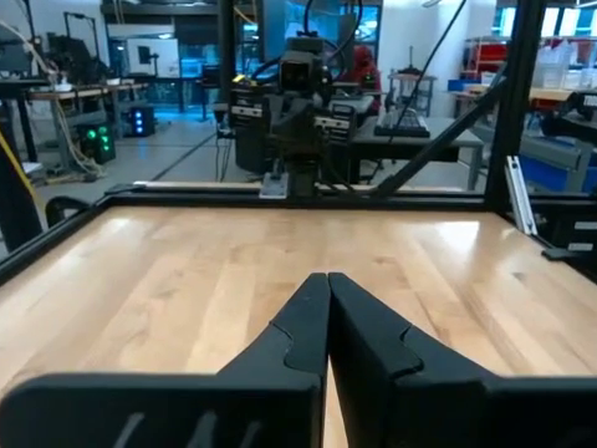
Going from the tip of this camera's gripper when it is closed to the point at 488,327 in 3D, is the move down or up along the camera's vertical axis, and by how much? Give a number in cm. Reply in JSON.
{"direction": "down", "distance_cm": 8.6}

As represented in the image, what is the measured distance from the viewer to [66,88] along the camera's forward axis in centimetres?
427.5

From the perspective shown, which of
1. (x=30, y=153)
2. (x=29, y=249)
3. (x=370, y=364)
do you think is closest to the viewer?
(x=370, y=364)

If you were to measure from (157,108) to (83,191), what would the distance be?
2.26 metres

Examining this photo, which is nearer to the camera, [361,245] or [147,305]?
[147,305]

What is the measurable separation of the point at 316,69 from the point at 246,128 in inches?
5.21

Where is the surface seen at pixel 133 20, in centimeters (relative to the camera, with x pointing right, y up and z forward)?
(-208.7, 257.2, 504.0)

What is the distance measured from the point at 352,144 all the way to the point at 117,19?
198.00 inches

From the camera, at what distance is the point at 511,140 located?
71.6 cm

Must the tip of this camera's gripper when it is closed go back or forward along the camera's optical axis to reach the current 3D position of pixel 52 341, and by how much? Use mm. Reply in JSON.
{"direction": "forward", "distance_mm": 263}

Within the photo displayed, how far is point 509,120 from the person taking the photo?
2.305ft

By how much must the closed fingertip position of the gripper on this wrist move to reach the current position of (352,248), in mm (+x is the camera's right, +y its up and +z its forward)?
(71, -16, 487)

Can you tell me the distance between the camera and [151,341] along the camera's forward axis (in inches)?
14.92

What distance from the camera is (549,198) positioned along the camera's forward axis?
0.77 metres

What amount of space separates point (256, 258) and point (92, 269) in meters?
0.21

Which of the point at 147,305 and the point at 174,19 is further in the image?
the point at 174,19

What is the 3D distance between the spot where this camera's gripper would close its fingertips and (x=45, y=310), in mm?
424

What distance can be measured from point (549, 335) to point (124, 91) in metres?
5.88

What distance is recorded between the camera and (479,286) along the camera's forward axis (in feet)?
1.62

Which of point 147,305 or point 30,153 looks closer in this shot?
point 147,305

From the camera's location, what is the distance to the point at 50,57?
13.926 ft

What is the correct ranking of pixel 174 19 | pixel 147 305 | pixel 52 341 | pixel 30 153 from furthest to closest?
pixel 174 19 > pixel 30 153 > pixel 147 305 > pixel 52 341

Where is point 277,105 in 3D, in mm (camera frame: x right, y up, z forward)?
(-30, 170, 579)

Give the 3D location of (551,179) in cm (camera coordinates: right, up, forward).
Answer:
(156.2, 27.2, 250.0)

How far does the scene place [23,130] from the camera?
4.24 metres

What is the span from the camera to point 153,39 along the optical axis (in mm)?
5076

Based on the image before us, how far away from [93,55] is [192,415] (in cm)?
580.8
